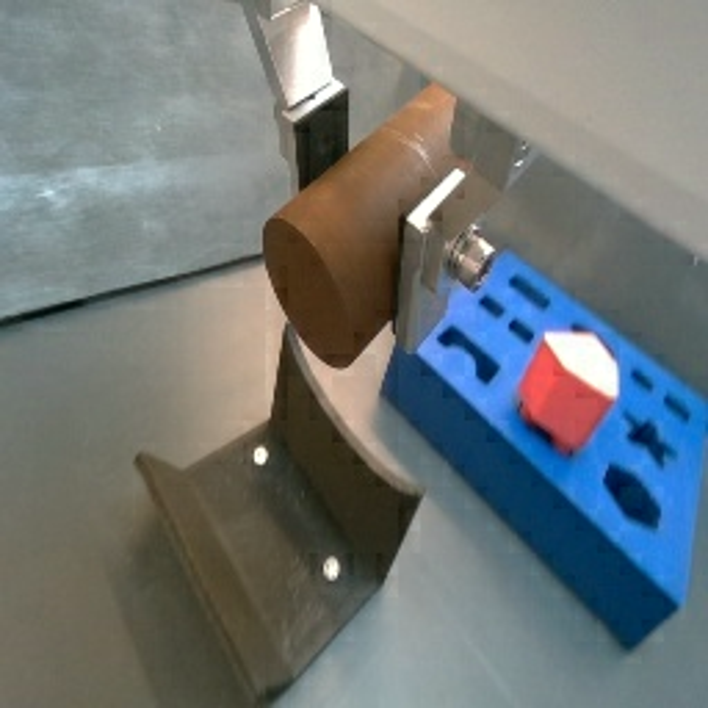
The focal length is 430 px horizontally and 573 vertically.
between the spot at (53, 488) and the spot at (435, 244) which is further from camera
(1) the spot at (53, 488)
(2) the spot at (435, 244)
1
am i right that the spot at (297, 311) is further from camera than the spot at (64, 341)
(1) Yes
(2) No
2
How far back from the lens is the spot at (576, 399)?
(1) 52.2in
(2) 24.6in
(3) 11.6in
3
